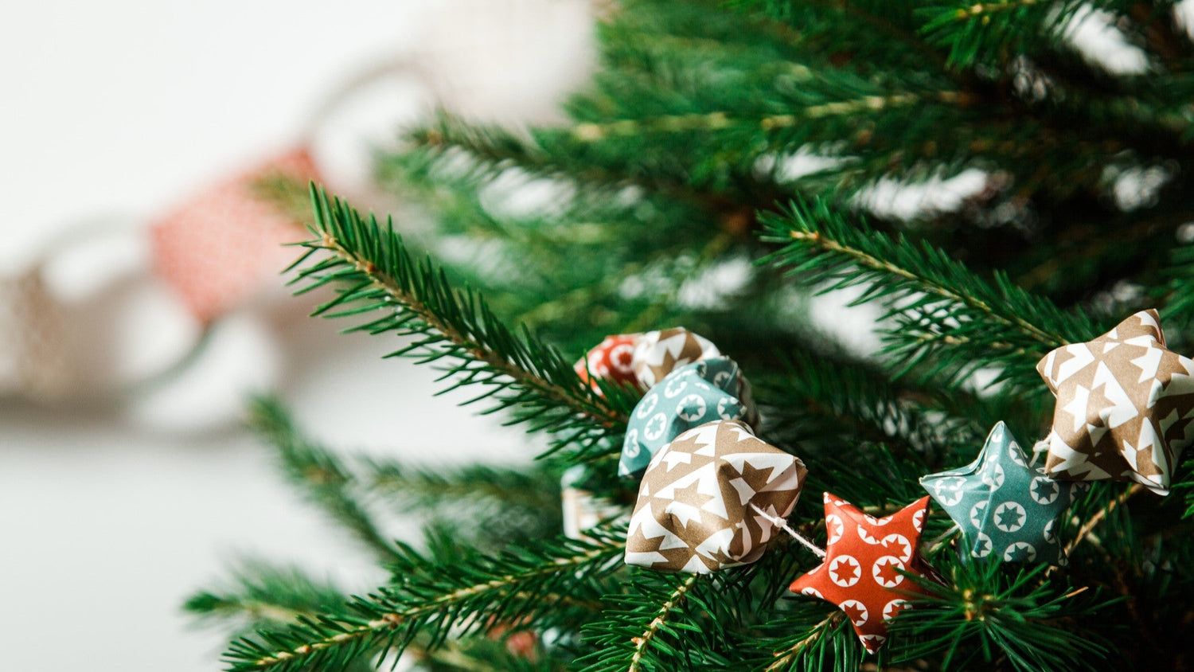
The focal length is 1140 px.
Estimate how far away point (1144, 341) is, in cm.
23.7
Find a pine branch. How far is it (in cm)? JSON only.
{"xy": [453, 331], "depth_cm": 26.7}
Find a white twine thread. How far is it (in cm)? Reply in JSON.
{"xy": [788, 530], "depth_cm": 24.5}
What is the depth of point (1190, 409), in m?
0.231
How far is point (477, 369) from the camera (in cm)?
26.8
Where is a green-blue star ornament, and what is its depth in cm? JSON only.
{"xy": [1004, 502], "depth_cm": 23.8}
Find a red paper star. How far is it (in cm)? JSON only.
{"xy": [868, 564], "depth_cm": 23.6}
